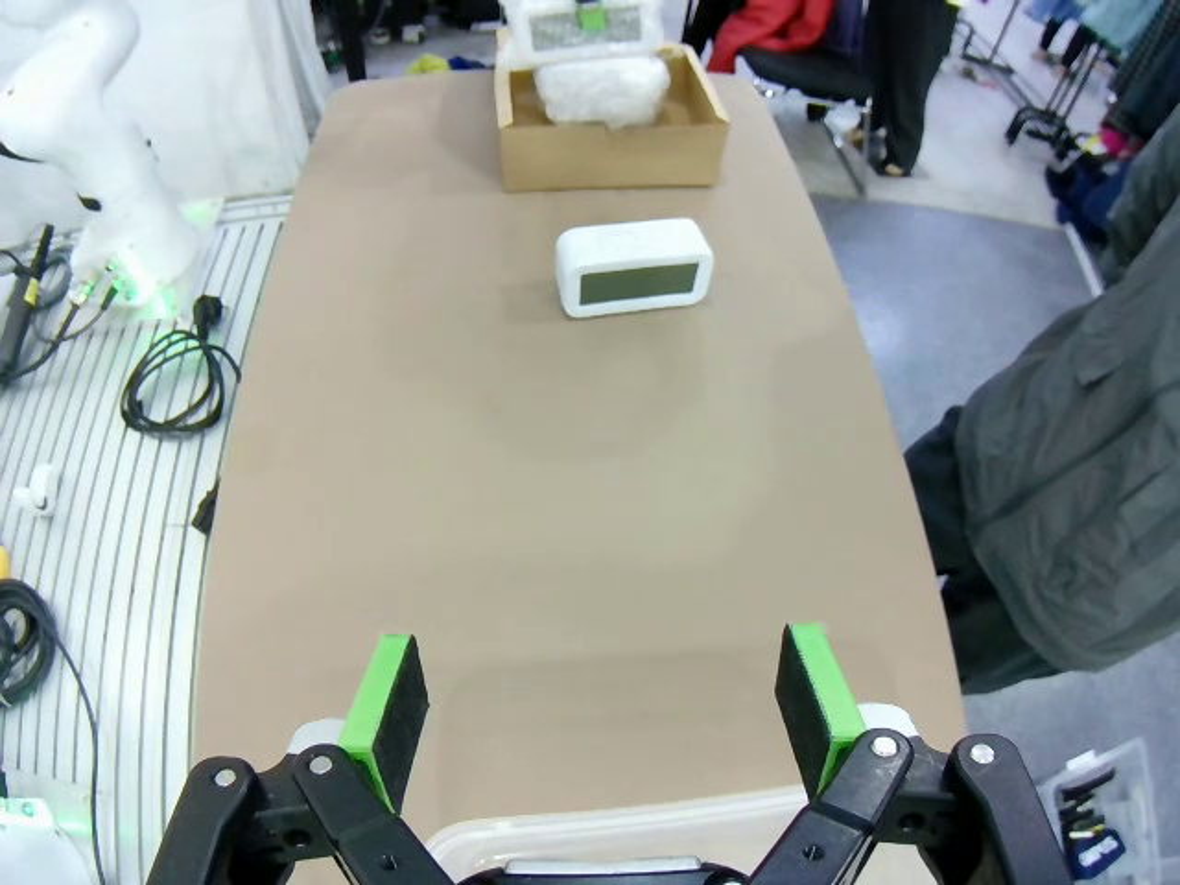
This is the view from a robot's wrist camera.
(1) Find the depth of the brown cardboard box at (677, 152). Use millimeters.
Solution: About 668 mm.
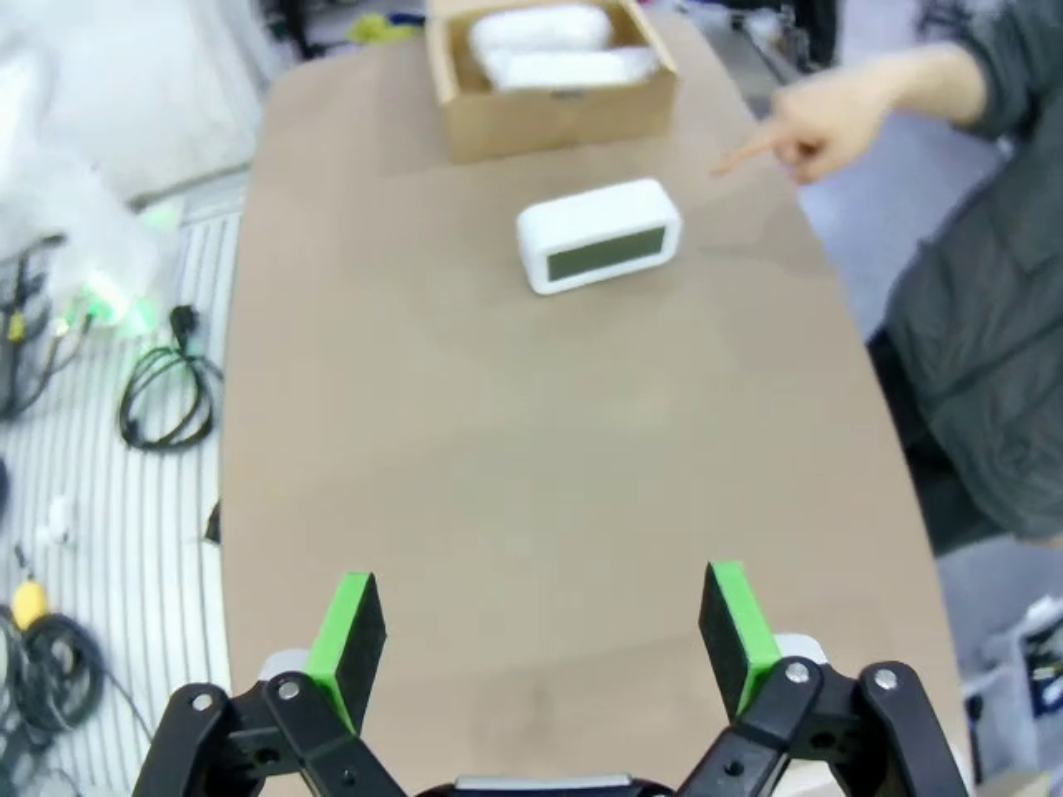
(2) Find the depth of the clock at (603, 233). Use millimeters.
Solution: About 481 mm.
